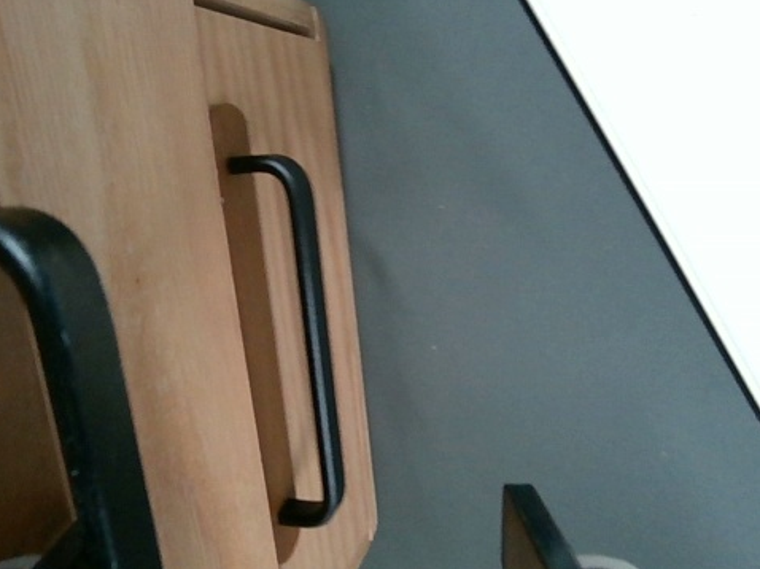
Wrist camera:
Query: Am I supposed to move up or down in my camera frame to point at the thick black handle near (48, 263)?
A: down
B: up
Result: B
Query: The gripper must shift which way to line up with the thick black handle near (48, 263), left or right?
A: right
B: left
Result: B
